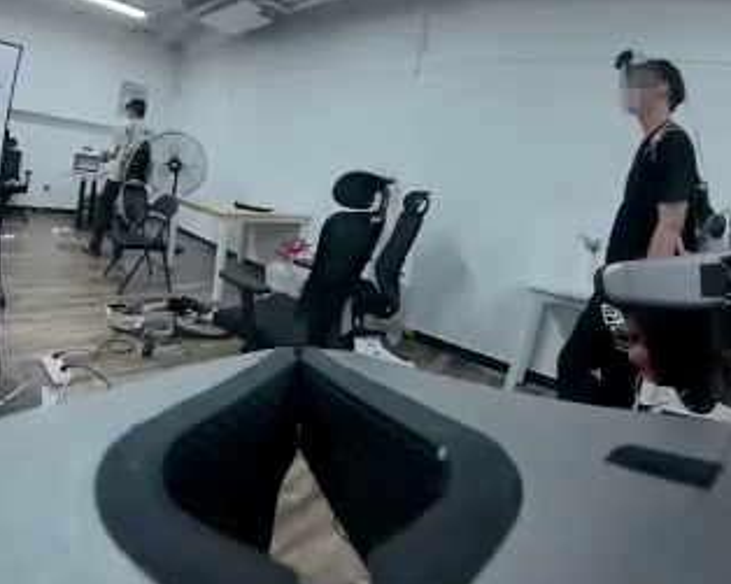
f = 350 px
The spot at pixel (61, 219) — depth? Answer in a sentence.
From the viewpoint of this photo, the spot at pixel (61, 219) is 3.70m away.
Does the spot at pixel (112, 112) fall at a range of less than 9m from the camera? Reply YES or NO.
YES
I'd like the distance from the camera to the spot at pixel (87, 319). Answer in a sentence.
The spot at pixel (87, 319) appears at a camera distance of 1.90m.
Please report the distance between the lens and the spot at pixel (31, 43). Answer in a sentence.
The estimated depth of the spot at pixel (31, 43) from the camera is 2.49m.
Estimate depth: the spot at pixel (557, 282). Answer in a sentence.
From where the picture was taken, the spot at pixel (557, 282) is about 2.30m away.
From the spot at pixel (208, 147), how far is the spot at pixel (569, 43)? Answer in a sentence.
A string stretched from the spot at pixel (208, 147) to the spot at pixel (569, 43) would measure 4.27m.
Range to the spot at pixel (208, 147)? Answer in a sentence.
Seen from the camera, the spot at pixel (208, 147) lies at a depth of 4.15m.
